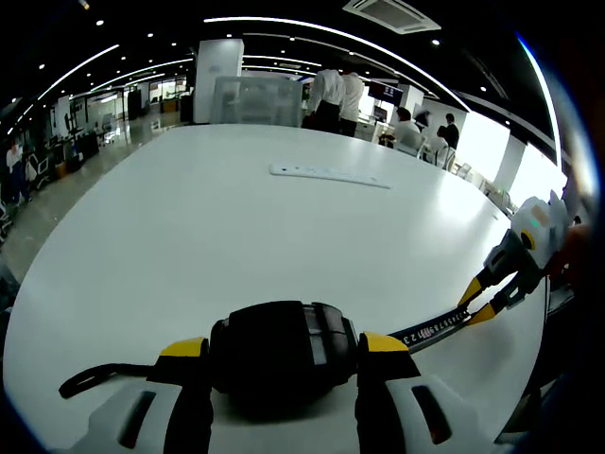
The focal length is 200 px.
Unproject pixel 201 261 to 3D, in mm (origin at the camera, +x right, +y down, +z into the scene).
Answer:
(-97, 24, 201)

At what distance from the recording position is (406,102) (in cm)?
410.0

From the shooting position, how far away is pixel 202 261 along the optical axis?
20.1 centimetres

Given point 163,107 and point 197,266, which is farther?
point 163,107

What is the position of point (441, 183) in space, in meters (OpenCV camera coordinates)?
(0.669, -0.252, 0.684)

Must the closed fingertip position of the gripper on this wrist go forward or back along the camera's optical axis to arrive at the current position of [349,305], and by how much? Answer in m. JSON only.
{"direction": "forward", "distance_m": 0.073}

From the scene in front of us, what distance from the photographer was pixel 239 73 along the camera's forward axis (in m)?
3.786

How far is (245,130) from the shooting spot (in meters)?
0.659

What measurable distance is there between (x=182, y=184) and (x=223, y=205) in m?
0.110

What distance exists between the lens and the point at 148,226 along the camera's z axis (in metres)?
0.224

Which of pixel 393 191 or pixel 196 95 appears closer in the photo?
pixel 393 191

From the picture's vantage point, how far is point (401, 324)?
0.576 feet

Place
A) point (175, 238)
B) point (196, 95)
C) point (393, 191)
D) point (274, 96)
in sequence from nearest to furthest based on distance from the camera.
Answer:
1. point (175, 238)
2. point (393, 191)
3. point (274, 96)
4. point (196, 95)

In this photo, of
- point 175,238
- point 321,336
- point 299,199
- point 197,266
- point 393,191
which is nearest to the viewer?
point 321,336

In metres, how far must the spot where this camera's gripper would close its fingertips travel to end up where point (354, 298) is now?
0.101

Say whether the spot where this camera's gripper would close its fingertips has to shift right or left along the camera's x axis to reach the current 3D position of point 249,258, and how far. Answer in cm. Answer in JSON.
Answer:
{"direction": "left", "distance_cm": 5.0}

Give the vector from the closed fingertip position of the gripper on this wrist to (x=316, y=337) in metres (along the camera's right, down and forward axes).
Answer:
(0.007, -0.017, -0.038)

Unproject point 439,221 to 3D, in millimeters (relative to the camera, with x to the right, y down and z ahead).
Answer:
(345, -42, 377)

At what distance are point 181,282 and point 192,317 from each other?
0.041 m

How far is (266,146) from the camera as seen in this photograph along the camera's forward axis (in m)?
0.527

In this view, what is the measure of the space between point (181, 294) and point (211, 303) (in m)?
0.032

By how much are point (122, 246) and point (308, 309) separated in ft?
0.813

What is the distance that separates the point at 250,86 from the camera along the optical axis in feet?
2.592

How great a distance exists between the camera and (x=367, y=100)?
166.59 inches

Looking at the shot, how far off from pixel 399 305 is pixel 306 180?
0.939 feet

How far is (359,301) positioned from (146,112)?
682.0 centimetres

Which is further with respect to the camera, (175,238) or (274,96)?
(274,96)
